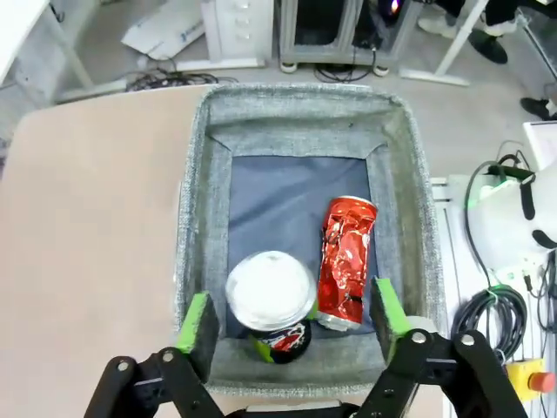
**Question:** Where along the depth axis is the crushed red can, counting from the camera? I need it in centimetres.
**Answer:** Approximately 29.6 cm.

**Question:** What would the crushed red can measure tip to tip? I need it in centimetres.
**Answer:** Approximately 12.5 cm.

**Question:** Grasp planning: width of the crushed red can? I need it in centimetres.
**Answer:** Approximately 4.3 cm.

